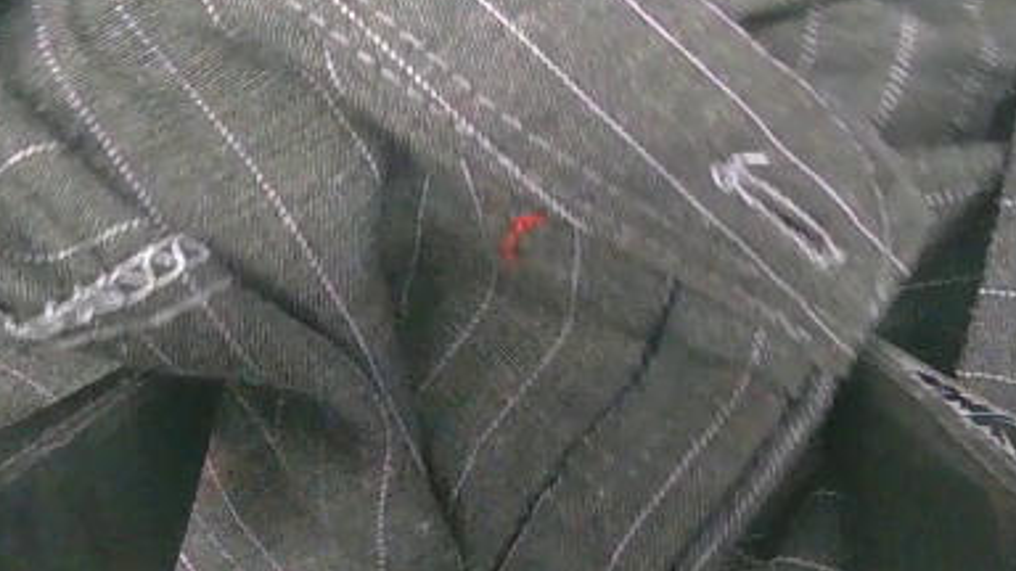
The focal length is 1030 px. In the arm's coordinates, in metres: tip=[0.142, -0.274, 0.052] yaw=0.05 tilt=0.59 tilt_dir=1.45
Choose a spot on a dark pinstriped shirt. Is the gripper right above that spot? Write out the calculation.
Dark pinstriped shirt: pixel (541, 268)
Going straight down, the gripper lands at: (517, 356)
Offset right in the image ≈ 0.001 m
Offset up in the image ≈ 0.023 m
Image right, in the arm's axes = (cos(yaw), sin(yaw)) = (cos(0.05), sin(0.05)) = (0.999, 0.050)
Image up, in the arm's axes = (-sin(yaw), cos(yaw)) = (-0.050, 0.999)
Move = offset right · image right + offset up · image up = 0.001 · (0.999, 0.050) + 0.023 · (-0.050, 0.999) = (0.000, 0.023) m
Target = tip + move = (0.142, -0.274) + (0.000, 0.023) = (0.142, -0.251) m
Distance to move = √(0.000² + 0.023²) = 0.023 m
Lined up (within 0.02 m)? 0.023 ≥ 0.02, so no
